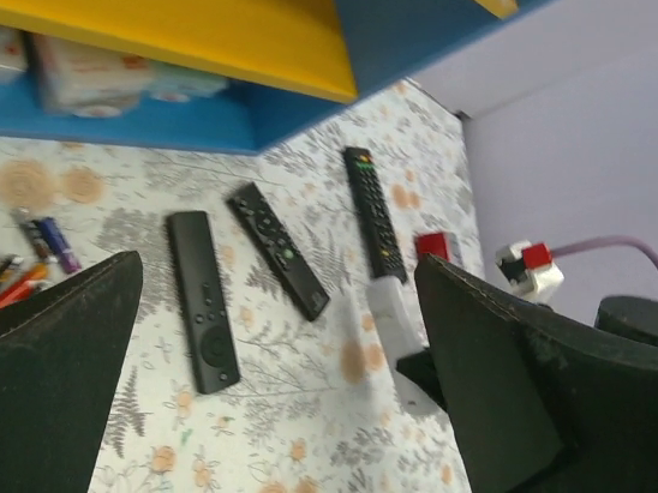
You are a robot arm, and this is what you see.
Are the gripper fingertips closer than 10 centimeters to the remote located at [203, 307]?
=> No.
